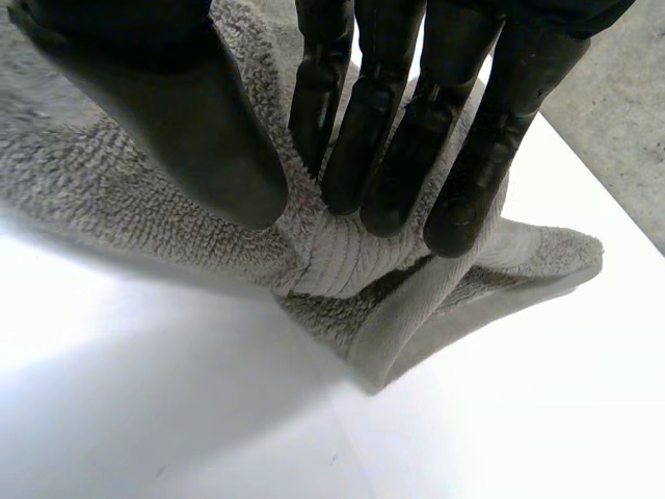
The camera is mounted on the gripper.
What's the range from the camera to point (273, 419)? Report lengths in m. 0.156 metres
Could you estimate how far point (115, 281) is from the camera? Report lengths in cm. 15.3 centimetres
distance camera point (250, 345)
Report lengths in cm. 16.6 centimetres
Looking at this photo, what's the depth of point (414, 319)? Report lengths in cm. 17.5 centimetres
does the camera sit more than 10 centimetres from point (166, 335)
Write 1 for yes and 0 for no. 1
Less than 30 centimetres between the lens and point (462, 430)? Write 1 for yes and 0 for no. 1
